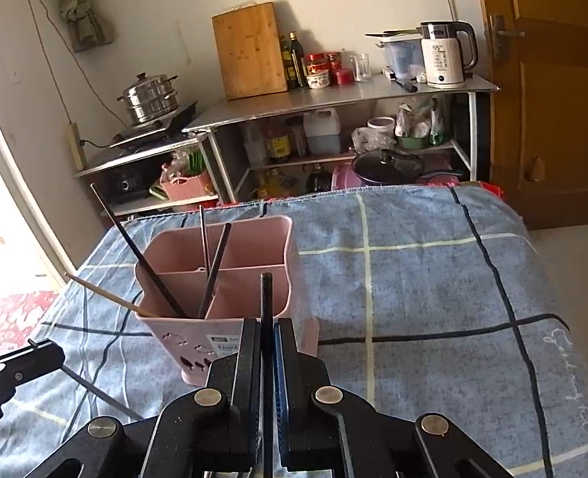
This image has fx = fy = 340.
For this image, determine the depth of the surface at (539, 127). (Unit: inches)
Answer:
The surface at (539, 127) lies at roughly 43.6 in from the camera.
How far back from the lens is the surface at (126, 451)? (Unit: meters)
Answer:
From the viewpoint of this photo, the surface at (126, 451) is 0.060 m away.
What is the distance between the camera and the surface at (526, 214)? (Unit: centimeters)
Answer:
In camera coordinates, the surface at (526, 214) has a depth of 134.9 cm.
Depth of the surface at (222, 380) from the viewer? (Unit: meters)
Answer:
In camera coordinates, the surface at (222, 380) has a depth of 0.087 m.
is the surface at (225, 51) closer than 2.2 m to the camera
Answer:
Yes.
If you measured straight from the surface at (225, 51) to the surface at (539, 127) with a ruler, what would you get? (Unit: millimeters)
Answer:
The distance from the surface at (225, 51) to the surface at (539, 127) is 1459 mm.
